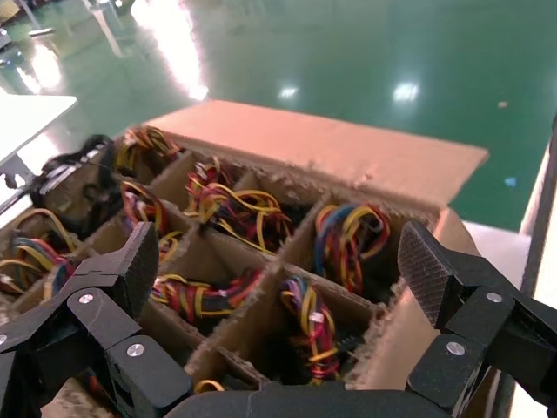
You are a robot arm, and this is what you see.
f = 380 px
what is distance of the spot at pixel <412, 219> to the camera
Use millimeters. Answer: about 298 millimeters
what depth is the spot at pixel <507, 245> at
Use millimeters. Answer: about 541 millimeters
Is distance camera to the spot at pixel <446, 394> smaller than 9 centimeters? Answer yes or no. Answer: yes
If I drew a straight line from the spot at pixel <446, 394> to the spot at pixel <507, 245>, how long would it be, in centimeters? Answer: about 55.1 centimeters
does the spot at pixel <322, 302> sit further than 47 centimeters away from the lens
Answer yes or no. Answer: no
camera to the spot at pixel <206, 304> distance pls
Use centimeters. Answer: about 27.6 centimeters
